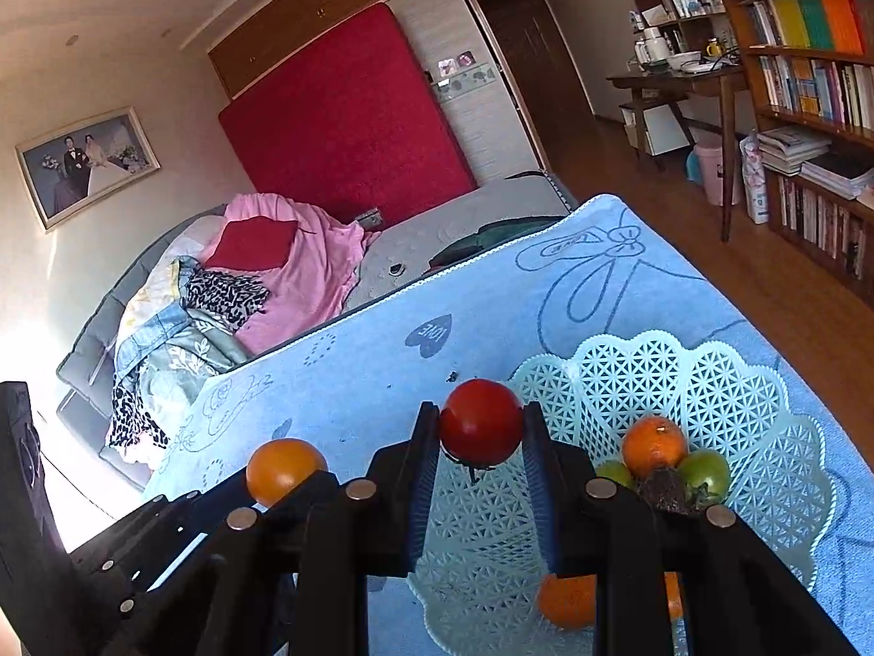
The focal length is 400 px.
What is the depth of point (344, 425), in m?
0.390
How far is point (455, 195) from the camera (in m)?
3.044
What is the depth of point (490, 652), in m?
0.124
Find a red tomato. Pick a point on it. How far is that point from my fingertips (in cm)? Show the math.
Where the fingertips would meet: pixel (480, 425), depth: about 12.9 cm
Red tomato: pixel (480, 422), depth: about 11.4 cm
Ahead = object depth - fingertip depth = 11.4 - 12.9 = -1.5 cm
Right of the fingertips: about 0.0 cm
Down from the fingertips: about -0.5 cm
Straight-line distance = sqrt(ahead^2 + right^2 + down^2) = sqrt((-1.5)^2 + 0.0^2 + (-0.5)^2) = 1.6 cm
